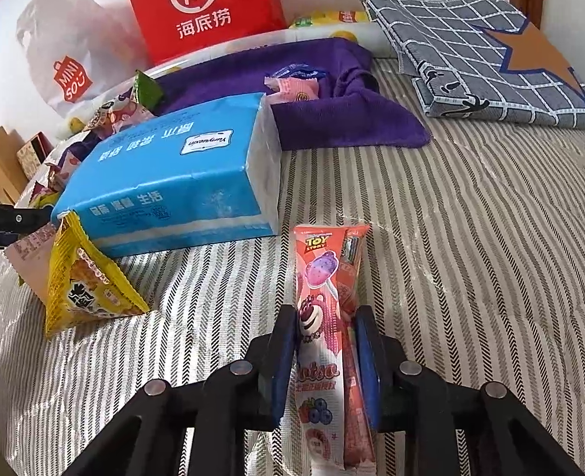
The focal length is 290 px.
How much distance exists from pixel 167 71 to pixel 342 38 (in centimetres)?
25.6

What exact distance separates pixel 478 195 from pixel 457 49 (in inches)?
8.27

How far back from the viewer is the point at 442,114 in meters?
0.203

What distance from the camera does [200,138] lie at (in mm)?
138

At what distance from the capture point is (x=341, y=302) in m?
0.102

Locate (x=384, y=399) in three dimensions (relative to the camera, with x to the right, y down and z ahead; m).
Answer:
(0.023, 0.043, 0.064)

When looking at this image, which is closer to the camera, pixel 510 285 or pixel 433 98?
pixel 510 285

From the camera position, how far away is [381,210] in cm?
16.3

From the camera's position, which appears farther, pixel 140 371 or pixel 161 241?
pixel 161 241

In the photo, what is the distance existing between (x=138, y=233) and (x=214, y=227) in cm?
5.2

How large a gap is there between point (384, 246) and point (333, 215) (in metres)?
0.036

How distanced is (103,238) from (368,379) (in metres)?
0.179

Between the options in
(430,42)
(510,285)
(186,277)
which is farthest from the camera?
(430,42)

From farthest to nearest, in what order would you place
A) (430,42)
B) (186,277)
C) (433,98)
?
1. (430,42)
2. (433,98)
3. (186,277)

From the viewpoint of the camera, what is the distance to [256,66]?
32.7cm

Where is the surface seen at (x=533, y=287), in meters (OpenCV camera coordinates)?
(0.128, 0.027, 0.110)

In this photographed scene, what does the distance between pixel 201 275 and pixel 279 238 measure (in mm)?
51

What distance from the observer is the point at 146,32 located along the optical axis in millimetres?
338

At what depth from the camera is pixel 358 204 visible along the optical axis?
0.552ft

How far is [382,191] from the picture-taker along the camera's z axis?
171 millimetres

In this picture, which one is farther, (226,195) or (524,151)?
(524,151)

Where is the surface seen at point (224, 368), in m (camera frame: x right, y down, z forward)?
(-0.021, 0.039, 0.078)

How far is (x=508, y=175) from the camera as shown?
0.162 metres
